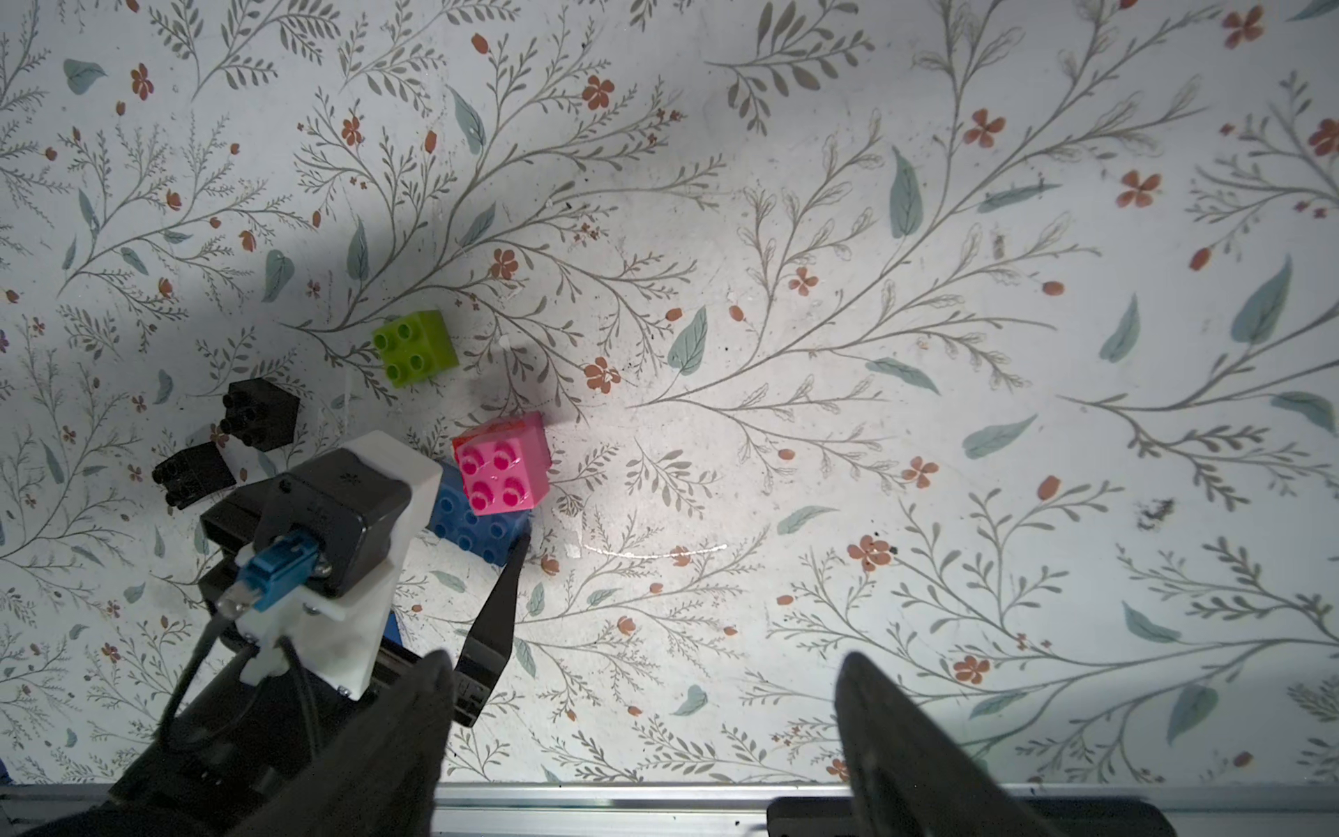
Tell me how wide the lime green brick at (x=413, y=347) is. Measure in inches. 1.5 in
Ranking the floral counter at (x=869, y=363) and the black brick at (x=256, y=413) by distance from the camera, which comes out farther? The black brick
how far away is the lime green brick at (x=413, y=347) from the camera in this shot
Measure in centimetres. 25.2 cm
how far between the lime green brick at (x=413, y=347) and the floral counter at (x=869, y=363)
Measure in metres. 0.234 m
